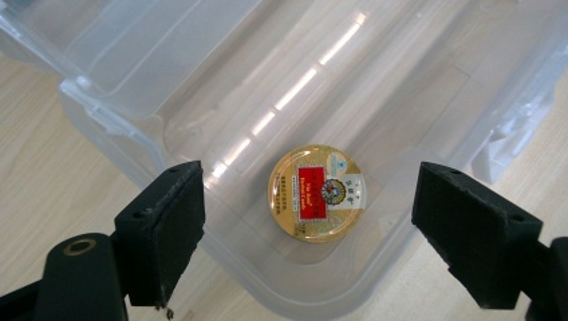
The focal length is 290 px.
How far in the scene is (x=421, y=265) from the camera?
0.217 m

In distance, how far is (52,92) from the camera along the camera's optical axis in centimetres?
26.1

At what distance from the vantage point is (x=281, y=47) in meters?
0.258

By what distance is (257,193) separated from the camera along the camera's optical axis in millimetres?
234

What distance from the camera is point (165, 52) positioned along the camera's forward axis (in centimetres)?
26.3

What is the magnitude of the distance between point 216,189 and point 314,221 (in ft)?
0.280

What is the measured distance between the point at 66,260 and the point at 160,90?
0.224 meters

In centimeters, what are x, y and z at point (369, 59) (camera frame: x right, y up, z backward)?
(7.4, 8.8, -25.1)

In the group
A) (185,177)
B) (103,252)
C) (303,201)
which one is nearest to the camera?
(103,252)

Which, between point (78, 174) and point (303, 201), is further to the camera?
point (78, 174)

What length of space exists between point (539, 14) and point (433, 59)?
0.104 m

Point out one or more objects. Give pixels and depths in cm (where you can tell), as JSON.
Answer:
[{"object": "small round tin", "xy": [318, 193], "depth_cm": 20.5}, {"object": "clear plastic box", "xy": [134, 94]}]

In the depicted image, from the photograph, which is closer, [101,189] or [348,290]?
[348,290]

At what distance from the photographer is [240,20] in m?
0.265

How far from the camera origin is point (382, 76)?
0.248 m

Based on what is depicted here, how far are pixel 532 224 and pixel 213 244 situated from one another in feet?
0.669

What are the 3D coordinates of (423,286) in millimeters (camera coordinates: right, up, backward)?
(104, -94, -214)

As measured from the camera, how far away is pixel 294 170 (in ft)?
0.687
